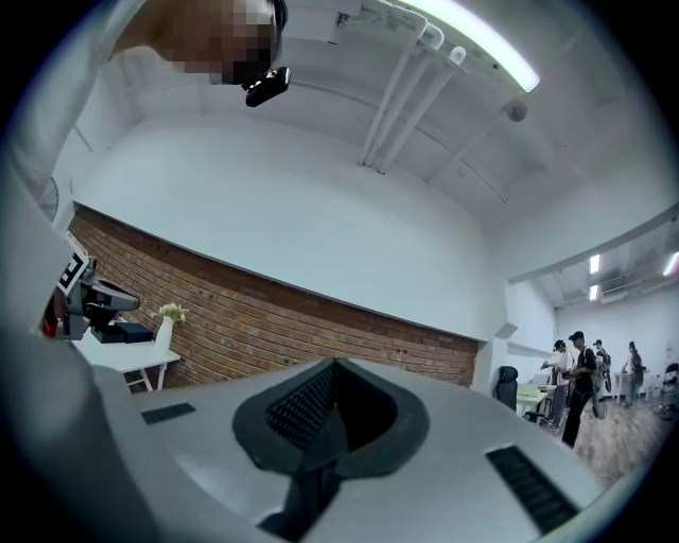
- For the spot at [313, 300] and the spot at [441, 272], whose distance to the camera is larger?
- It would be the spot at [441, 272].
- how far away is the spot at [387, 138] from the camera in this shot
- Close to 120.2 centimeters.
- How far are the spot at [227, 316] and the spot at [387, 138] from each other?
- I get 196.8 centimeters.
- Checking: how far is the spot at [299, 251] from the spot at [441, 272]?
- It's about 120.6 centimeters.
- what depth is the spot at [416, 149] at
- Roughly 132.2 centimeters from the viewpoint.
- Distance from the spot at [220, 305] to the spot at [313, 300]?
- My estimate is 61.6 centimeters.
